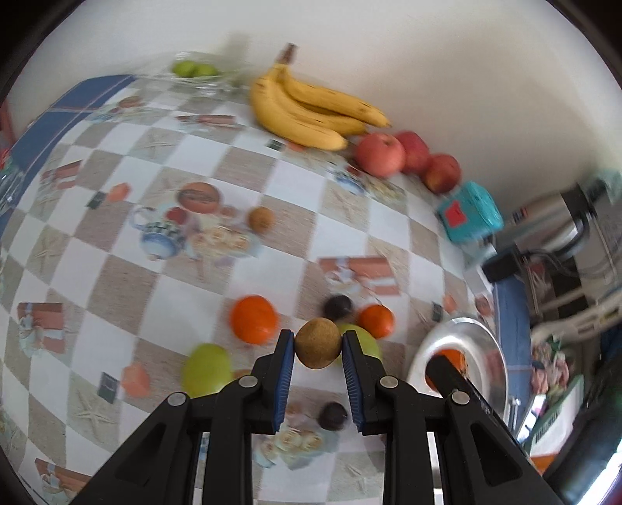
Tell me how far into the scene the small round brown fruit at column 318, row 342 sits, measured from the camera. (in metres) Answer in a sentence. In this image, the depth of the small round brown fruit at column 318, row 342 is roughly 0.114m.
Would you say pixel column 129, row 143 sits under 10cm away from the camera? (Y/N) N
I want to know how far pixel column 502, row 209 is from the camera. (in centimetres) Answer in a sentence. The range from the camera to pixel column 502, row 209 is 47.2cm.
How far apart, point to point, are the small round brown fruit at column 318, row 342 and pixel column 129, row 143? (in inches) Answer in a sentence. The segment joining the small round brown fruit at column 318, row 342 and pixel column 129, row 143 has a length of 13.4in.
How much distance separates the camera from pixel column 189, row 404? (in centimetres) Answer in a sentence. The distance from the camera to pixel column 189, row 404 is 6.5cm.
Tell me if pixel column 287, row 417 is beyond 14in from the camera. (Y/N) N
